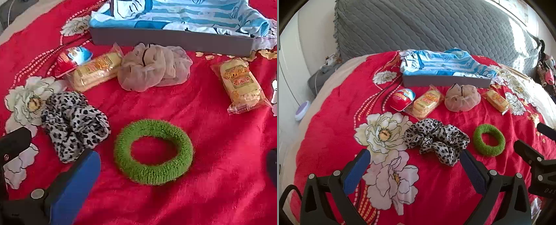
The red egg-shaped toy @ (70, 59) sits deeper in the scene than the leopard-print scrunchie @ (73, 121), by 8 cm.
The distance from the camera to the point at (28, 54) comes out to 37 cm.
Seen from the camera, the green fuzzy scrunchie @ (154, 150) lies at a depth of 21 cm.
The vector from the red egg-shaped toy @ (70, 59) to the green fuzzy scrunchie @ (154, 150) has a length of 20 cm.
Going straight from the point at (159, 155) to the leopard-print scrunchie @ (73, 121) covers 10 cm.
